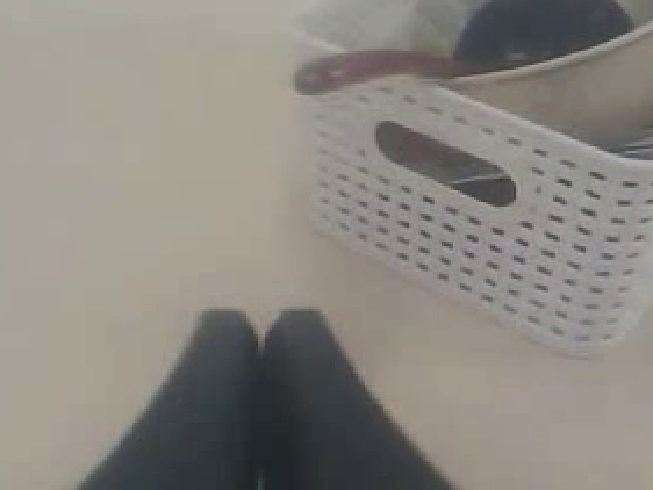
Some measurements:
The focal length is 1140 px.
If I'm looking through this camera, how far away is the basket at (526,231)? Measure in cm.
38.4 centimetres
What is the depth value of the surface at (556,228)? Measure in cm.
37.4 centimetres
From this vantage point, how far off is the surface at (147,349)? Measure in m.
0.400 metres
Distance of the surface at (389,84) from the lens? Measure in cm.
38.2 centimetres
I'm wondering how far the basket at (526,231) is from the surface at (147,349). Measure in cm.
13.5 centimetres
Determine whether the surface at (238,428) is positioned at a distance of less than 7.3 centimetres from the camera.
No
